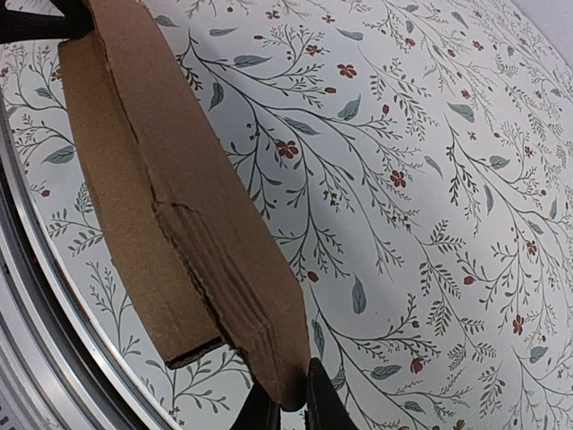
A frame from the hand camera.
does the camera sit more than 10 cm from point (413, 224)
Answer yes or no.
Yes
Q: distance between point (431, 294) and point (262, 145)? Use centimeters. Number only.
16.8
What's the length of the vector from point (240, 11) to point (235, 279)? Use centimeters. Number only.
27.3
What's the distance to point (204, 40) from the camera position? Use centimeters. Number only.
23.5
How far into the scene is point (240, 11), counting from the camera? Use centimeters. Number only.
24.8
